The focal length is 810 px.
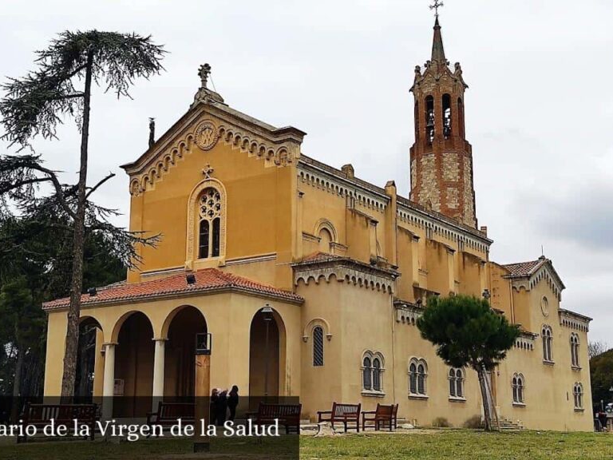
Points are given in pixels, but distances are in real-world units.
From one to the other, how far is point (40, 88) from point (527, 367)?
96.8 ft

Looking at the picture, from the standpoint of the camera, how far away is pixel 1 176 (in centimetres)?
2557

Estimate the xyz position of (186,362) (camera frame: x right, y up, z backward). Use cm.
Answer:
(-518, -574, -3494)

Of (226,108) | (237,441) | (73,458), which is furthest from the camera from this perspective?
(226,108)

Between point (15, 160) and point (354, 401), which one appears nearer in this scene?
point (15, 160)

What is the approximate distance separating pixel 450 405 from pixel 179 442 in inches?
838

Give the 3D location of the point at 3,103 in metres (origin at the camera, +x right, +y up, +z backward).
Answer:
(-9.63, 4.03, -25.88)

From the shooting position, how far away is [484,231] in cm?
4836

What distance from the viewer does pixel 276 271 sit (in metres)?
32.9

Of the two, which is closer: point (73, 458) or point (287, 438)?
point (73, 458)

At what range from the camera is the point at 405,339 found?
35067mm

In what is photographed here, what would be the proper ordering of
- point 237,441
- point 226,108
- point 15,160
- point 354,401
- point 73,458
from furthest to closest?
point 226,108, point 354,401, point 15,160, point 237,441, point 73,458

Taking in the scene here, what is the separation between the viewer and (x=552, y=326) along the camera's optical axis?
46871 mm

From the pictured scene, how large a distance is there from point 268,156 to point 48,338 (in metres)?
12.3

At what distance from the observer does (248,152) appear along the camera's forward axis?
1373 inches

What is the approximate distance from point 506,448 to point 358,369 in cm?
1284

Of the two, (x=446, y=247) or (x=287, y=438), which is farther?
(x=446, y=247)

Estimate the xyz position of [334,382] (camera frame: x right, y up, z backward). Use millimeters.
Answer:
(1085, -5844, -30811)

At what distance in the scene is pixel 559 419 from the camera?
45.7 metres

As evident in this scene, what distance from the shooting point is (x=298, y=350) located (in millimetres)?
31969

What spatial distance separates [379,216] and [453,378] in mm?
8472

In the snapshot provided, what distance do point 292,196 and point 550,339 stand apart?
843 inches

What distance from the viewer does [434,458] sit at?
1570 cm
